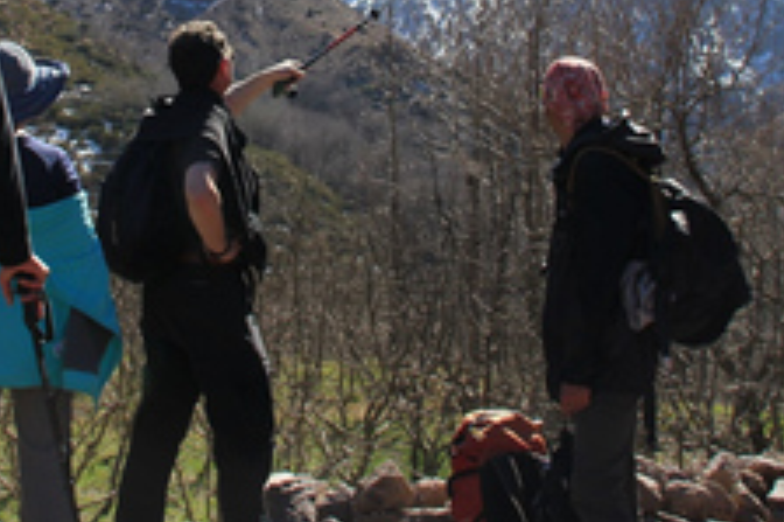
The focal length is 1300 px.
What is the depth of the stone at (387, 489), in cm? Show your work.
Opposite edges: (355, 494), (414, 494)
True size: about 24.1 cm
Size in the image = 414 - 355 = 59 px
Distance from the camera = focal length * true size / size in the image = 1300 * 24.1 / 59 = 531.0 cm
